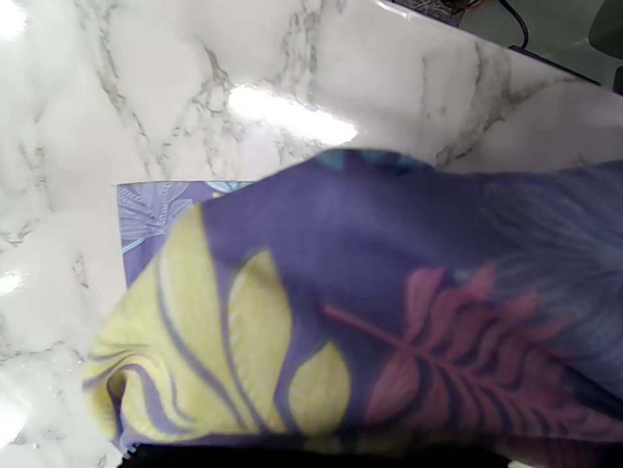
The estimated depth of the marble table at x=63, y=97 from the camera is 19.4 centimetres.
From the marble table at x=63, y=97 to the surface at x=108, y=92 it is 2.6 centimetres.
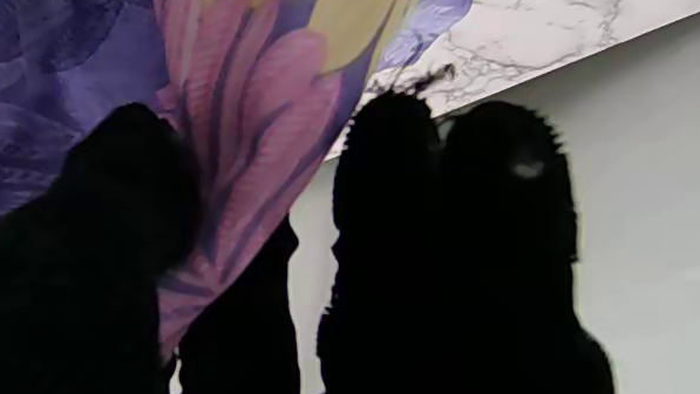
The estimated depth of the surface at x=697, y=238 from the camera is 49.9 centimetres.
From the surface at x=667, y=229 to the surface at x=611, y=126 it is 8.6 centimetres.
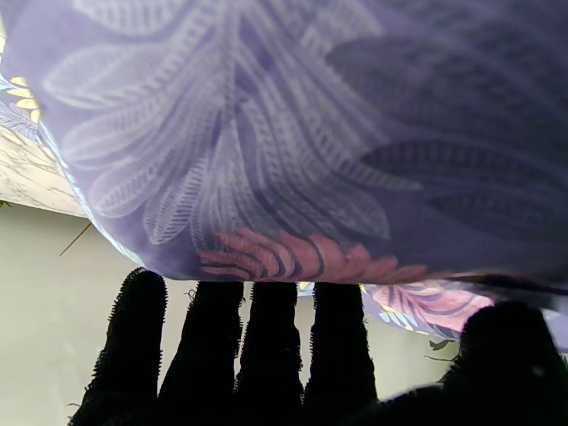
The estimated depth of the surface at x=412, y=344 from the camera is 77.0 centimetres.
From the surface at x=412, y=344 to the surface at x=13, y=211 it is 84.2 centimetres.
